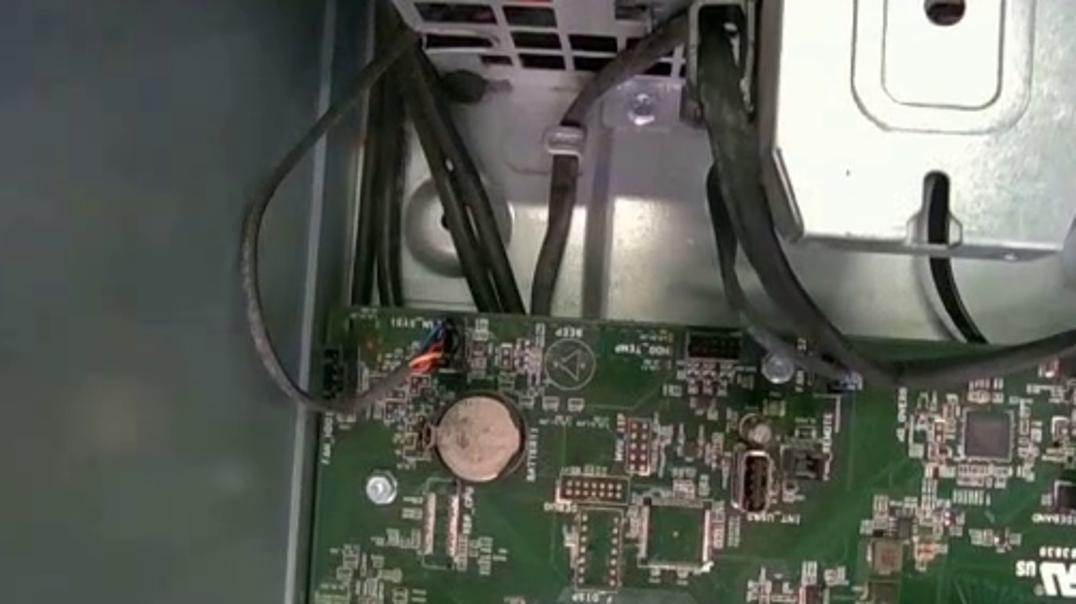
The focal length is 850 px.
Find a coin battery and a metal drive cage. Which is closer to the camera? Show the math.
Coin battery: at (479, 440), depth: about 20.1 cm
Metal drive cage: at (939, 31), depth: about 12.5 cm
Depths: 12.5 < 20.1
Closer: metal drive cage
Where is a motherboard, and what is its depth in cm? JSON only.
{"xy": [789, 547], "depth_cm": 20.6}
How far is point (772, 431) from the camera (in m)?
0.21
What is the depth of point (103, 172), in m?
0.12
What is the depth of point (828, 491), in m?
0.21
